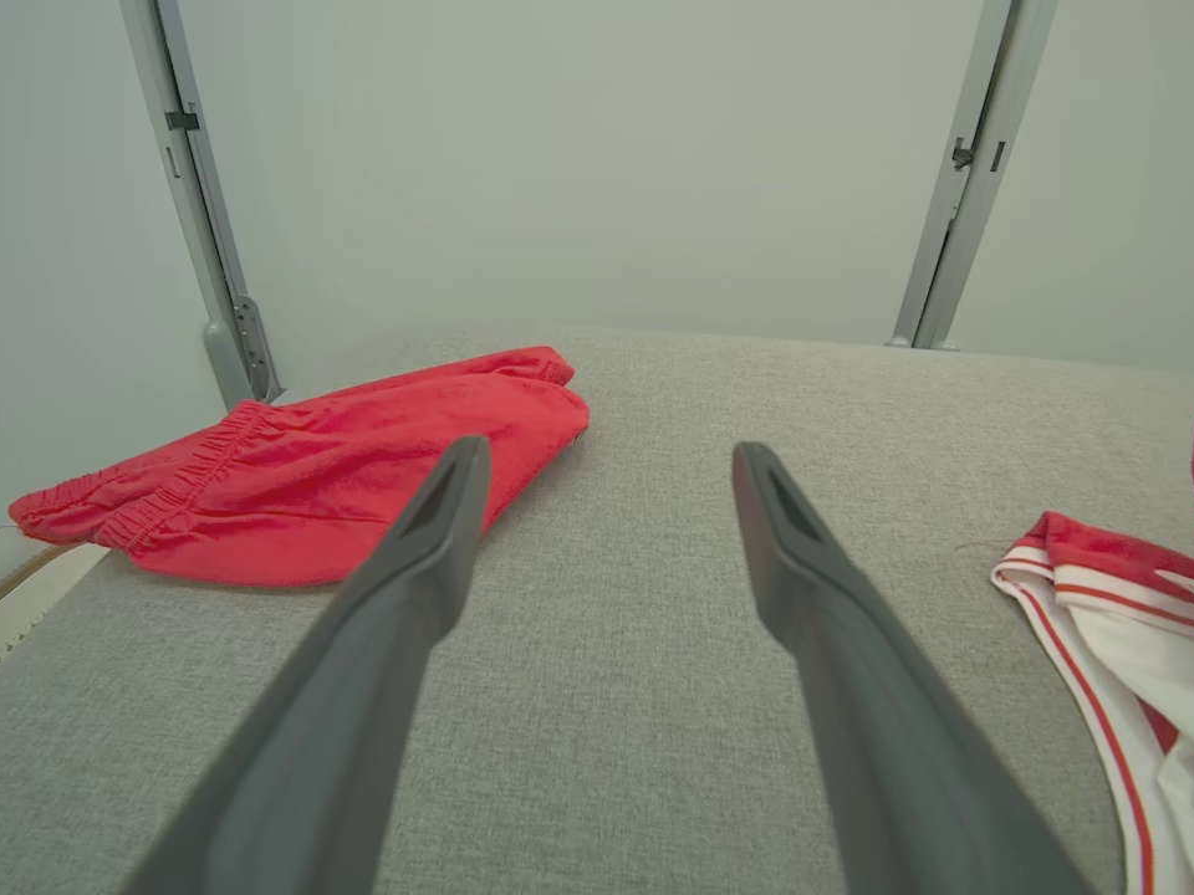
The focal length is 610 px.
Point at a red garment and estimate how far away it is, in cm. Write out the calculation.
Location: (258, 505)
Opposite edges: (38, 539), (577, 436)
Apparent span = sqrt((577 - 38)**2 + (539 - 436)**2) = 549 px
Physical span ~ 28.3 cm
Distance = focal length * physical span / apparent span = 610 * 28.3 / 549 = 31.4 cm
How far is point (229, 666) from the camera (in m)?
0.23
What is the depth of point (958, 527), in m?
0.29
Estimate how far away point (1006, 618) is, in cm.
25.1
